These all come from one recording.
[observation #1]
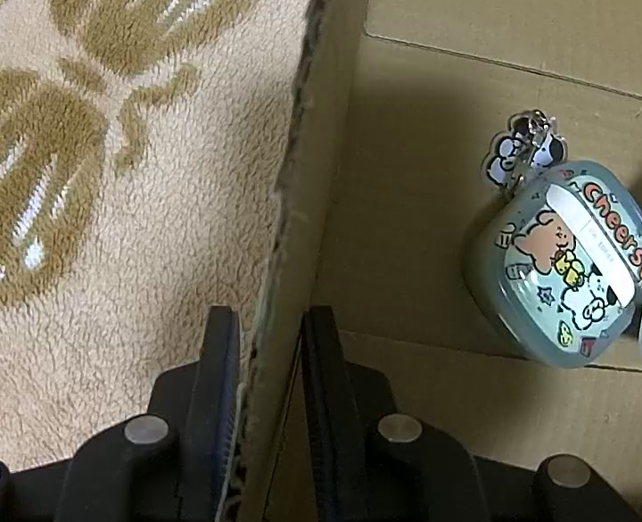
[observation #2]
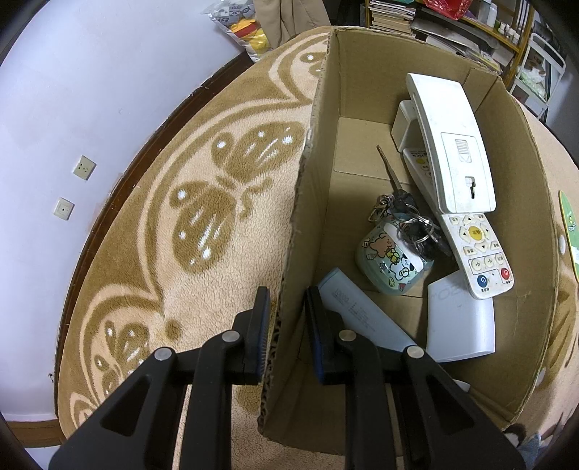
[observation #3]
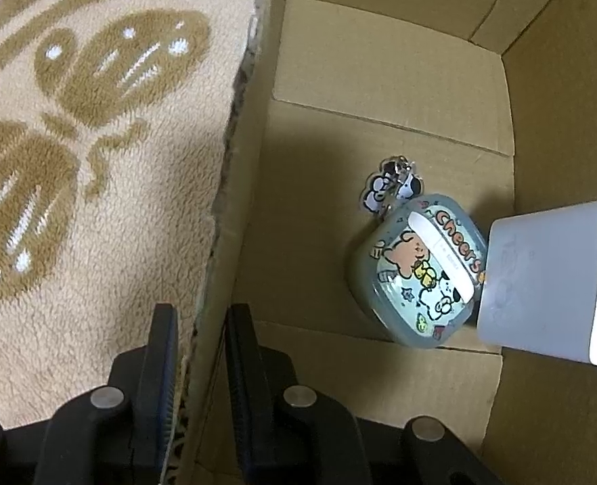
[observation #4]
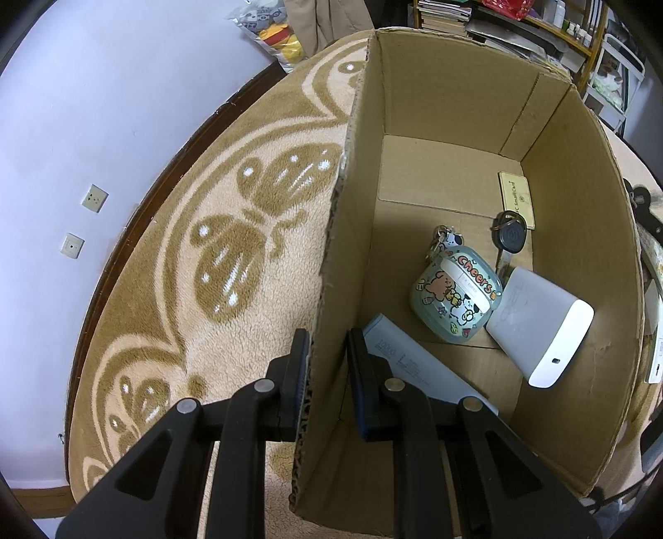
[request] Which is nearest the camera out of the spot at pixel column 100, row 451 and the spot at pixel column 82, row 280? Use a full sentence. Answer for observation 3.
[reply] In the comparison between the spot at pixel column 100, row 451 and the spot at pixel column 82, row 280, the closer to the camera is the spot at pixel column 100, row 451.
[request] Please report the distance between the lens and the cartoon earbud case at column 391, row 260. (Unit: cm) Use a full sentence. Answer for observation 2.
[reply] Measured from the camera, the cartoon earbud case at column 391, row 260 is 14.5 cm away.
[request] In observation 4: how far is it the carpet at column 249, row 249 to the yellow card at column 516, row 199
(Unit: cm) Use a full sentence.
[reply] The carpet at column 249, row 249 and the yellow card at column 516, row 199 sit about 23.8 cm from each other.
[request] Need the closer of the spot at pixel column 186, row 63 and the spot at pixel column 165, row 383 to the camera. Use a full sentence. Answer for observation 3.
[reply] Comparing how far the spot at pixel column 186, row 63 and the spot at pixel column 165, row 383 are from the camera, the nearer is the spot at pixel column 165, row 383.
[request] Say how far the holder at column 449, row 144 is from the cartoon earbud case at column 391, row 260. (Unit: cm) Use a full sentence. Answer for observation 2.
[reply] As the crow flies, the holder at column 449, row 144 to the cartoon earbud case at column 391, row 260 is 9.2 cm.
